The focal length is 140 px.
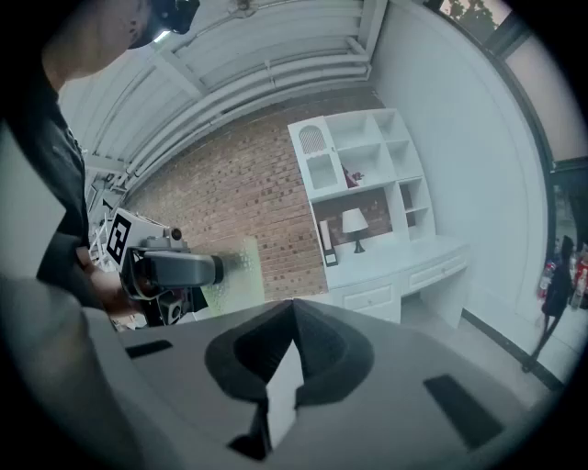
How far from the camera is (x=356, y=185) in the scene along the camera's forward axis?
100.8cm

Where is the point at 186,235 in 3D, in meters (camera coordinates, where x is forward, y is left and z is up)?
(1.535, 1.386, -0.030)

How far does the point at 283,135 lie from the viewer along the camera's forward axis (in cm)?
127.1

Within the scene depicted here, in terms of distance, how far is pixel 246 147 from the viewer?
133.3cm

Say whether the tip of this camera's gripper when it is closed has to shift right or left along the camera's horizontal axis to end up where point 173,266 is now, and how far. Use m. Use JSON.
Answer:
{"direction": "left", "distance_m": 0.102}

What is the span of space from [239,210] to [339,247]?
107.5 centimetres

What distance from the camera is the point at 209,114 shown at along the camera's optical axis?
1100 mm

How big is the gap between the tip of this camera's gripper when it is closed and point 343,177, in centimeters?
100.5

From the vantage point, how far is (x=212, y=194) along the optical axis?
1434 mm

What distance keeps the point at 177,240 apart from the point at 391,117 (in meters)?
1.673

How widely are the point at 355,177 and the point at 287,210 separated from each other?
686mm

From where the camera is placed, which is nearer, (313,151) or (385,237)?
(313,151)

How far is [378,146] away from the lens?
91.6 centimetres

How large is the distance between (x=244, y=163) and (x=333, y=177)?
0.966 meters

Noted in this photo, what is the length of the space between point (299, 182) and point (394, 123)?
1068 mm

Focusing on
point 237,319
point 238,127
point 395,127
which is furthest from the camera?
point 238,127

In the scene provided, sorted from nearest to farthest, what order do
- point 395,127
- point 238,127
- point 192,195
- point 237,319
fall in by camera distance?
1. point 237,319
2. point 395,127
3. point 238,127
4. point 192,195

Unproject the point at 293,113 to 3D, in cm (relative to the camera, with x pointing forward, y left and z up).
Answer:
(123.5, 0.7, 130.7)

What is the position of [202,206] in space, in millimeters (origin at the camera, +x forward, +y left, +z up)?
(1467, 1093, 324)

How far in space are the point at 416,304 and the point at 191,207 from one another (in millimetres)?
2515

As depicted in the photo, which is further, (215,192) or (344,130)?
(215,192)

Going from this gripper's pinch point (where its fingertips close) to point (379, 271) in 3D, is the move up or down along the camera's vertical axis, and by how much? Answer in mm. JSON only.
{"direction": "down", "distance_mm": 157}

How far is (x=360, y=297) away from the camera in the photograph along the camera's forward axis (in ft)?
2.140

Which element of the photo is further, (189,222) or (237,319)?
(189,222)

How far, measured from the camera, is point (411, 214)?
1.096m

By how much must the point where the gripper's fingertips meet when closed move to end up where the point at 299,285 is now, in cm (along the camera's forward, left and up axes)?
(127.9, -6.7, -48.6)

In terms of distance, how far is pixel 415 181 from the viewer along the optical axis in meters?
0.920
